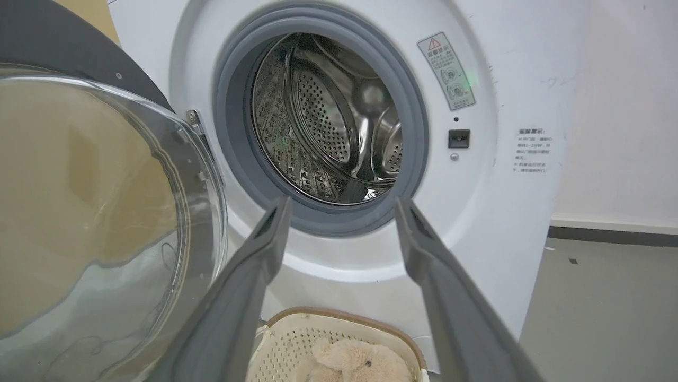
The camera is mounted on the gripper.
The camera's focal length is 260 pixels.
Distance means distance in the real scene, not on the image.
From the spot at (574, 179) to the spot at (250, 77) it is 33.5 inches.
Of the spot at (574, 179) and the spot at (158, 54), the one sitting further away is the spot at (574, 179).
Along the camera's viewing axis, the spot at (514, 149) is 10.3 inches out.
